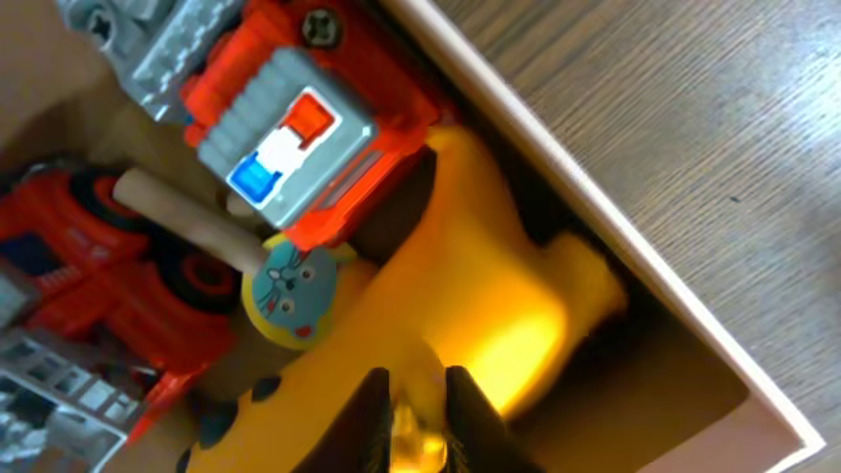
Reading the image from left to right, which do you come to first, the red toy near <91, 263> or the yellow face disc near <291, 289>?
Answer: the red toy
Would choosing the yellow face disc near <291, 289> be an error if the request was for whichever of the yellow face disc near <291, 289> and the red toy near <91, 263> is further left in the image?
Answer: yes
